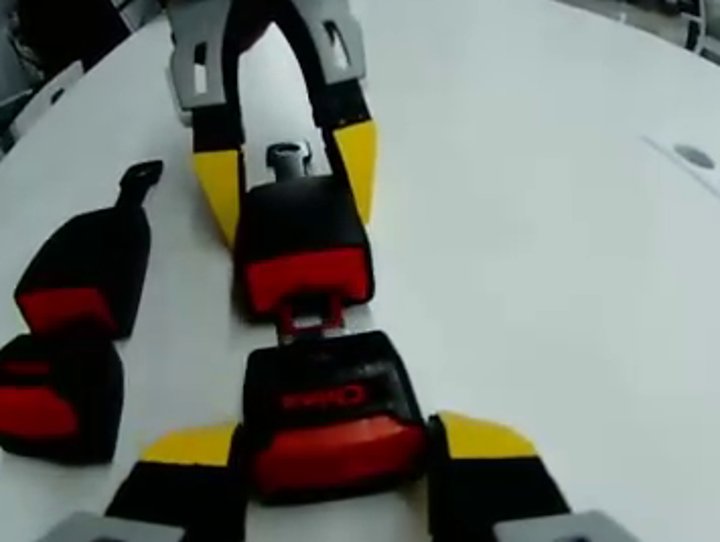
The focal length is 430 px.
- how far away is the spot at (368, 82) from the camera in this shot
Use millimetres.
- 371 millimetres
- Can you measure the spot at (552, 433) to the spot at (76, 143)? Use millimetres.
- 405 millimetres
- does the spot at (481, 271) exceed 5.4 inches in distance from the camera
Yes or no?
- yes
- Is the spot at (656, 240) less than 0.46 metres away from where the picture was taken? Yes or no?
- yes
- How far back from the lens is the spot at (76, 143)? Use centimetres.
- 31.0 centimetres
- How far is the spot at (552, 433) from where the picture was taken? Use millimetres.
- 125 millimetres
